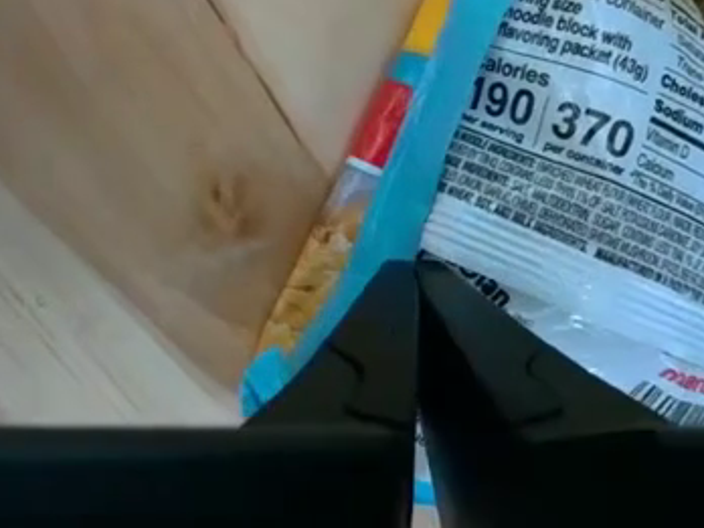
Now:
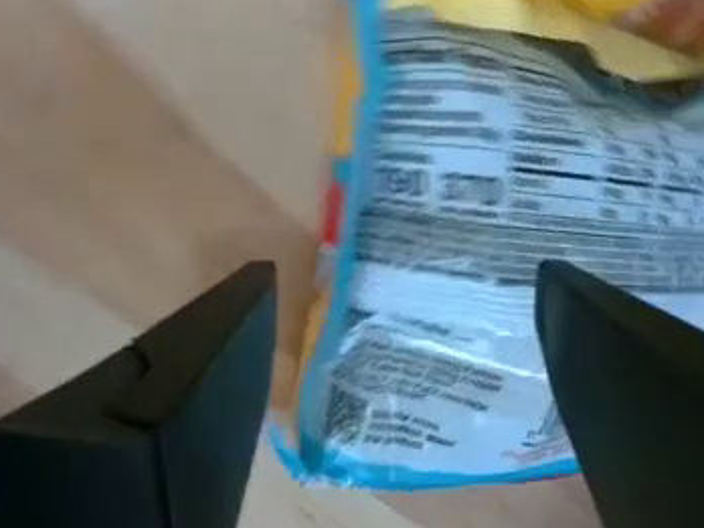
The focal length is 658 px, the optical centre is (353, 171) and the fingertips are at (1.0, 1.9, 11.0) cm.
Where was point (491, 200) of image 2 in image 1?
[617, 150]
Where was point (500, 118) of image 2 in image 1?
[652, 54]
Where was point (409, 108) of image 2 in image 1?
[543, 11]
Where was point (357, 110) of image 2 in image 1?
out of view
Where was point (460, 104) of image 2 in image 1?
[610, 22]
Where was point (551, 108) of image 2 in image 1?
out of view
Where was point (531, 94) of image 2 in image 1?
[687, 40]
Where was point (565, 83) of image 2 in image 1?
out of view
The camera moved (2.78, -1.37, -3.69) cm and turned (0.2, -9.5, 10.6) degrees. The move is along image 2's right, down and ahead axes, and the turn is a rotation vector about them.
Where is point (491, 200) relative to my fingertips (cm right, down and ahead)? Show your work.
Match in image 1: (617, 150)
Lens distortion: small
Without the rotation = (617, 150) rotated by (-0.2, 9.5, -10.6) degrees = (744, 88)
Disparity in x = 744 - 491 = 253 px
Pixels from centre = 744 - 353 = 391 px
Depth = (focal length * move right - pixels from centre * move ahead) / disparity = (658 * 2.78 - 391 * (-3.69)) / 253 = (1829.24 - (-1442.79)) / 253 = 3272.03 / 253 = 12.9 cm
Right of the camera = (x - centre x) * depth / focal length = (491 - 353) * 12.9 / 658 = 2.7 cm
Down from the camera = (y - centre y) * depth / focal length = (200 - 171) * 12.9 / 658 = 0.6 cm
From the fingertips = (right, down, depth) - fingertips = (2.7, 0.6, 12.9) - (1.0, 1.9, 11.0) = (1.7, -1.3, 1.9) cm
Would closing now pinch that exact spot? no
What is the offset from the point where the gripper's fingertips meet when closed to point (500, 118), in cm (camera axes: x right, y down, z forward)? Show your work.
Match in image 1: (652, 54)
Lens distortion: small
Without the rotation = (652, 54) rotated by (-0.2, 9.5, -10.6) degrees = (765, -23)
Disparity in x = 765 - 500 = 265 px
Pixels from centre = 765 - 353 = 412 px
Depth = (focal length * move right - pixels from centre * move ahead) / disparity = (658 * 2.78 - 412 * (-3.69)) / 265 = (1829.24 - (-1520.28)) / 265 = 3349.52 / 265 = 12.6 cm
Right of the camera = (x - centre x) * depth / focal length = (500 - 353) * 12.6 / 658 = 2.8 cm
Down from the camera = (y - centre y) * depth / focal length = (118 - 171) * 12.6 / 658 = -1.0 cm
From the fingertips = (right, down, depth) - fingertips = (2.8, -1.0, 12.6) - (1.0, 1.9, 11.0) = (1.8, -2.9, 1.6) cm
Would closing now pinch that exact spot? no
